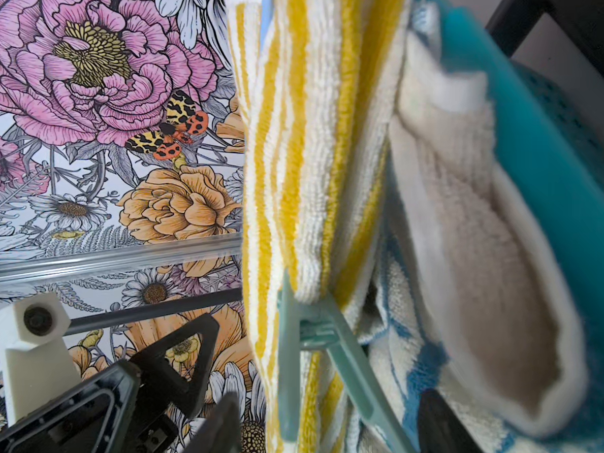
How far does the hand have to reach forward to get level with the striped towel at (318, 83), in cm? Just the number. 2.3
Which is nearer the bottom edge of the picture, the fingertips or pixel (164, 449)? Pixel (164, 449).
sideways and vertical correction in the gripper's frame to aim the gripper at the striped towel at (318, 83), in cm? left by 0.3, then up by 7.7
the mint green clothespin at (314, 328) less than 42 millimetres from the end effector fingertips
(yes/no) Yes.
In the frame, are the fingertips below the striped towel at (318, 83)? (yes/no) Yes.
